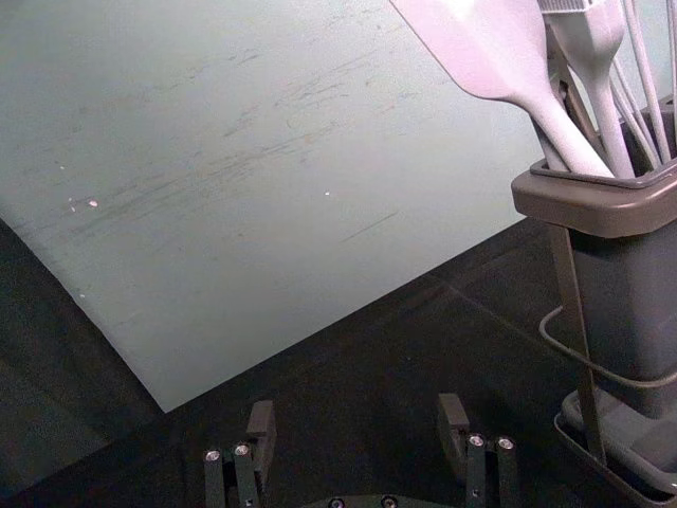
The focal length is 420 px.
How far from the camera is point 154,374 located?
69.5 cm

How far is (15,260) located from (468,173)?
725mm

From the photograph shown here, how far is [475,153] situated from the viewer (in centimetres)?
77.2

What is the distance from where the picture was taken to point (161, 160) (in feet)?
1.986

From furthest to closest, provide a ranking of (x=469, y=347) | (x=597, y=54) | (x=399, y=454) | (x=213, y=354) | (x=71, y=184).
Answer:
1. (x=213, y=354)
2. (x=71, y=184)
3. (x=469, y=347)
4. (x=399, y=454)
5. (x=597, y=54)

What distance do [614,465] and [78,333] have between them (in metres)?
0.641

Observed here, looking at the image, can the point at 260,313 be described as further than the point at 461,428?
Yes

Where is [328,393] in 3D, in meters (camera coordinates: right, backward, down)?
(-0.010, -0.352, 0.123)

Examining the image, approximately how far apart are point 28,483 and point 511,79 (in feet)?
2.280

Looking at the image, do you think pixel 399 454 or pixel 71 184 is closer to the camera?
pixel 399 454

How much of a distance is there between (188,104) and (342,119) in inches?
9.22

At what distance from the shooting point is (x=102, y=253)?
24.24 inches

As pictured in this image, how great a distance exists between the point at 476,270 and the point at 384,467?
0.216 m

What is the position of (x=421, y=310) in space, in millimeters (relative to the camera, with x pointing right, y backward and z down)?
(77, -395, 60)

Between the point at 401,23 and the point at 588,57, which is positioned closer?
the point at 588,57

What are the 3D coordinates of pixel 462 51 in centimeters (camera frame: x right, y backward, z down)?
(4.1, -14.0, -6.6)

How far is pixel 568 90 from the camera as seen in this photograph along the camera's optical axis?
0.505 feet

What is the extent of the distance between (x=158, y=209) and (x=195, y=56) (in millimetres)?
225

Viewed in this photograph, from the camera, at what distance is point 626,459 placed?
205mm

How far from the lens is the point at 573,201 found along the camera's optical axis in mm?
145

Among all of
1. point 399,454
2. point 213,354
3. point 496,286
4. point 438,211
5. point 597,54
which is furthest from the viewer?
point 438,211

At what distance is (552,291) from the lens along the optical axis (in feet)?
1.178

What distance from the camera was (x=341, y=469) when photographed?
0.288 metres
